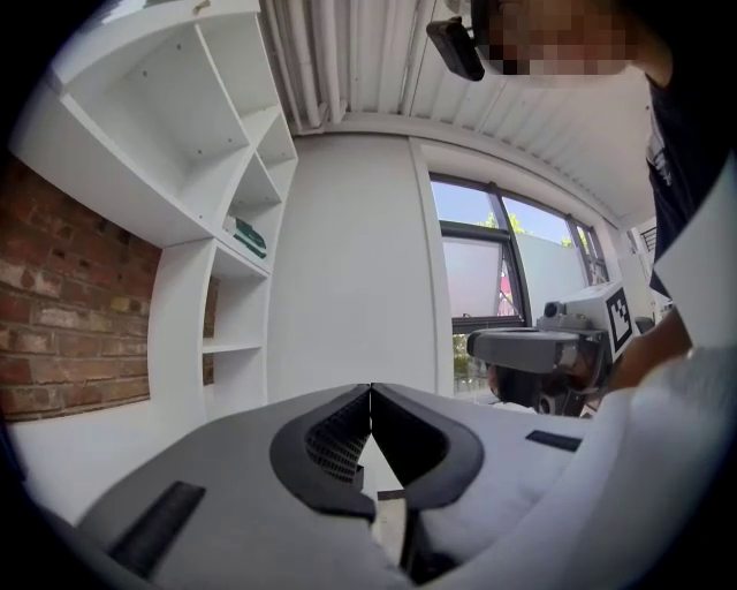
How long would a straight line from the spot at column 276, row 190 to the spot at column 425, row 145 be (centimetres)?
157.3
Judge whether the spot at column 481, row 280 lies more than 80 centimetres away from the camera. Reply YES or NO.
YES
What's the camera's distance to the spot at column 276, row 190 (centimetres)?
60.6
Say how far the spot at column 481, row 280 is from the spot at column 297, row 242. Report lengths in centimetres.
161.8
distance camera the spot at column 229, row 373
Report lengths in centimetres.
50.3
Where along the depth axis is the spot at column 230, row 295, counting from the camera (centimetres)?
56.6
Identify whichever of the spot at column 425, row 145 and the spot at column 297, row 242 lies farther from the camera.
spot at column 425, row 145
